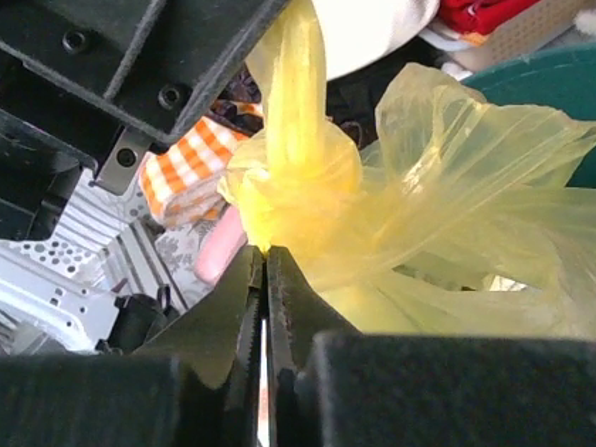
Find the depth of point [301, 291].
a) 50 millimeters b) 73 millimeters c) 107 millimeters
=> c)
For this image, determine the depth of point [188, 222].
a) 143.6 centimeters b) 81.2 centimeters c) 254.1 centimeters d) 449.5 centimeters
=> b)
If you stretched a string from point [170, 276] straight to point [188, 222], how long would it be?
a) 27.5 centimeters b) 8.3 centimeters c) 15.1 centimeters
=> b)
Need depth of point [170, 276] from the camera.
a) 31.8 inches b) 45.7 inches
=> a)
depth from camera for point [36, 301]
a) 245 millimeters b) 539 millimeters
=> b)
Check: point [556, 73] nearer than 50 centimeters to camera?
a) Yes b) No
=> a)
